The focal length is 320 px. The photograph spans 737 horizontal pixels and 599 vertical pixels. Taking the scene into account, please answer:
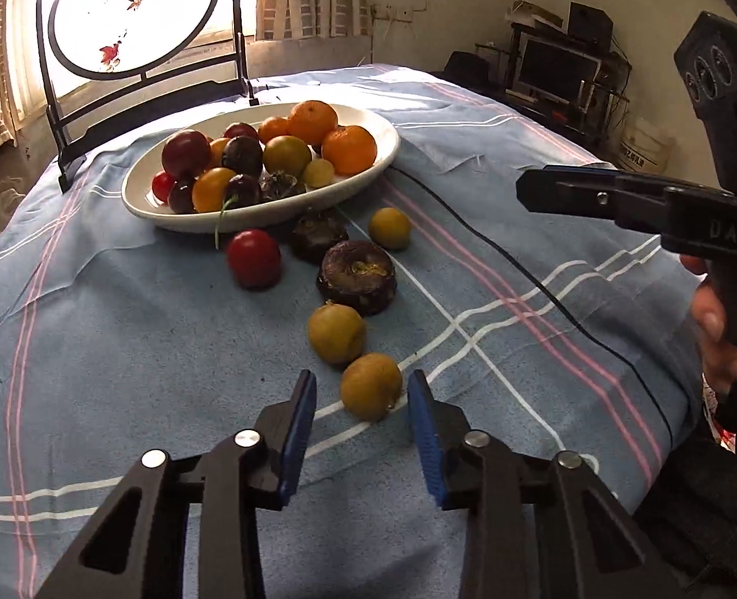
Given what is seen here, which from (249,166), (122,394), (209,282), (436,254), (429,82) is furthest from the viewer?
(429,82)

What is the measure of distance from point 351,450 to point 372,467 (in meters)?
0.011

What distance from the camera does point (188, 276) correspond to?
17.4 centimetres

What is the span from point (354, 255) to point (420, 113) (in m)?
0.379

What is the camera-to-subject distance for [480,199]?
23.6 cm

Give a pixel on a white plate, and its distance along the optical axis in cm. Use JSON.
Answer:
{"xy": [385, 155], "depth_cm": 22.5}

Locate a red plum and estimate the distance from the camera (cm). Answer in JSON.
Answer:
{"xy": [253, 258], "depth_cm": 15.6}

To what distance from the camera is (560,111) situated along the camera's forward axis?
875mm

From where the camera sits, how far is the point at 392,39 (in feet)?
3.367

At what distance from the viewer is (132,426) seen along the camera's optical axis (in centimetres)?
11.0

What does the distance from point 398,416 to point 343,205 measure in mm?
162

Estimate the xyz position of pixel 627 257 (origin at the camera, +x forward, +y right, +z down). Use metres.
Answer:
(0.201, 0.222, -0.036)

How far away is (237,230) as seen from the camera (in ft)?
0.603

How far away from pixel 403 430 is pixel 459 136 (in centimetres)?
36.7

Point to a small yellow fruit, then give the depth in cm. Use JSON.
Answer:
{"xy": [371, 393], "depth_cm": 11.6}

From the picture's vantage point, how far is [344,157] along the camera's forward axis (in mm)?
231

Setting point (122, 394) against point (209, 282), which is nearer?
point (122, 394)

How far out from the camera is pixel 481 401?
0.127m

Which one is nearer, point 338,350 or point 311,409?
point 311,409

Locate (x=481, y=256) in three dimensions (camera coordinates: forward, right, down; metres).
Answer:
(0.194, 0.073, -0.028)
